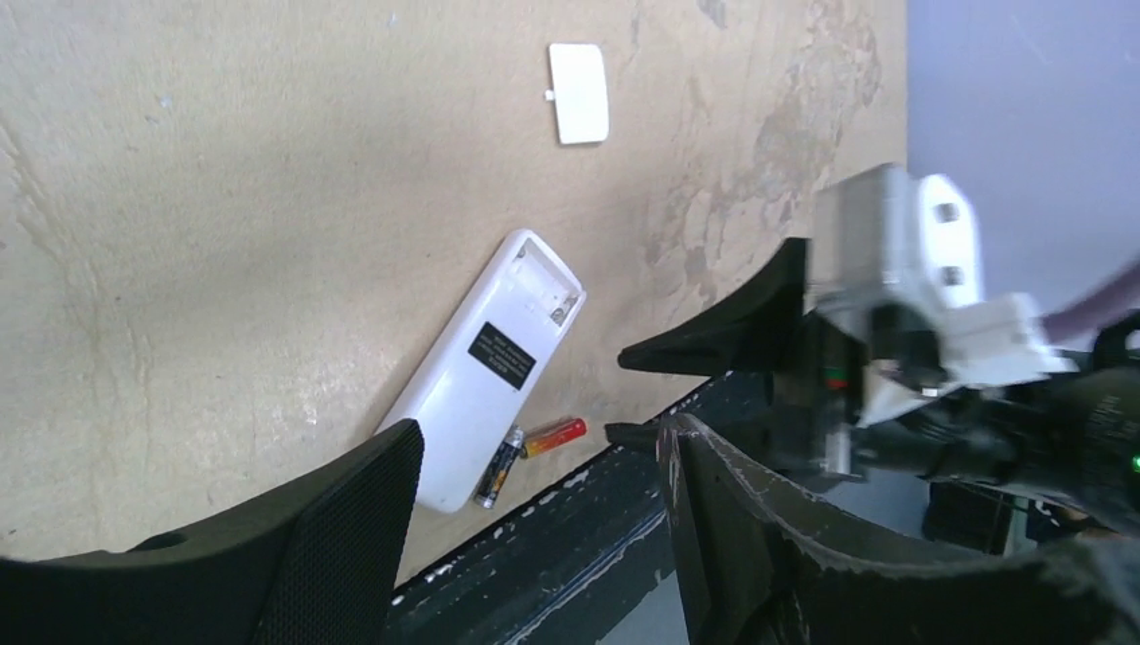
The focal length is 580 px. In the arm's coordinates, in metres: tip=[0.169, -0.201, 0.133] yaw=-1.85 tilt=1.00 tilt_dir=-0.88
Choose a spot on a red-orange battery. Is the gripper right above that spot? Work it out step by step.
Red-orange battery: pixel (563, 430)
Going straight down, the gripper lands at: (359, 366)
Offset right in the picture ~ 0.110 m
Offset up in the picture ~ -0.045 m
Picture right, in the arm's axes = (cos(yaw), sin(yaw)) = (cos(-1.85), sin(-1.85)) = (-0.276, -0.961)
Picture up, in the arm's axes = (-sin(yaw), cos(yaw)) = (0.961, -0.276)
Move = offset right * picture right + offset up * picture up = 0.110 * (-0.276, -0.961) + (-0.045) * (0.961, -0.276) = (-0.074, -0.093) m
New position = tip + move = (0.169, -0.201) + (-0.074, -0.093) = (0.095, -0.294) m
Distance to move = sqrt((-0.074)**2 + (-0.093)**2) = 0.119 m
Lined up (within 0.02 m)? 0.119 >= 0.02, so no
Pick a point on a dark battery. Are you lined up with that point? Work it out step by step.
Dark battery: pixel (508, 450)
Going straight down, the gripper lands at: (359, 366)
Offset right in the picture ~ 0.073 m
Offset up in the picture ~ -0.049 m
Picture right, in the arm's axes = (cos(yaw), sin(yaw)) = (cos(-1.85), sin(-1.85)) = (-0.276, -0.961)
Picture up, in the arm's axes = (-sin(yaw), cos(yaw)) = (0.961, -0.276)
Move = offset right * picture right + offset up * picture up = 0.073 * (-0.276, -0.961) + (-0.049) * (0.961, -0.276) = (-0.067, -0.057) m
New position = tip + move = (0.169, -0.201) + (-0.067, -0.057) = (0.102, -0.258) m
Distance to move = sqrt((-0.067)**2 + (-0.057)**2) = 0.088 m
Lined up (within 0.02 m)? 0.088 >= 0.02, so no
